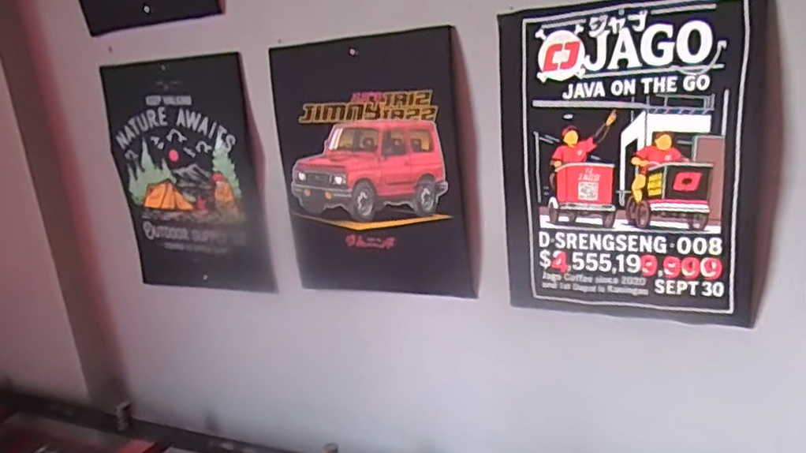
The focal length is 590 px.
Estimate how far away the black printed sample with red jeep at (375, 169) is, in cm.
89.2
